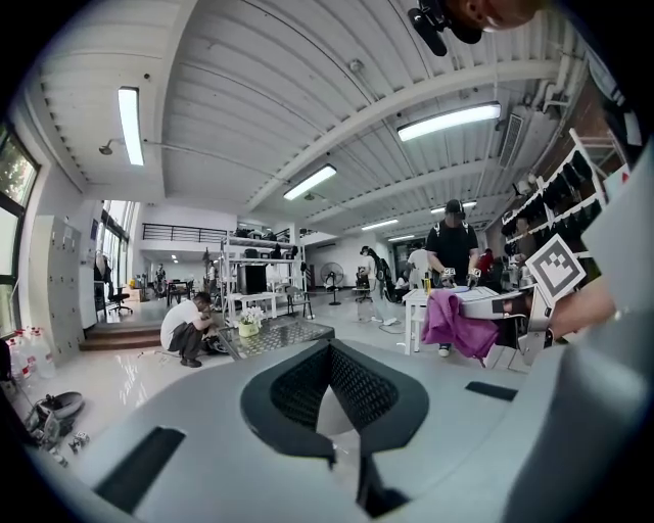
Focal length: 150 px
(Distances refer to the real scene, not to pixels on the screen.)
The distance from pixel x=396, y=246 to pixel x=243, y=140 is 5.87 m.
From the viewpoint of this photo, pixel x=370, y=220 is 5.51 m away.
In this photo, of pixel x=243, y=140 and pixel x=371, y=186, the more distant one is pixel x=371, y=186.
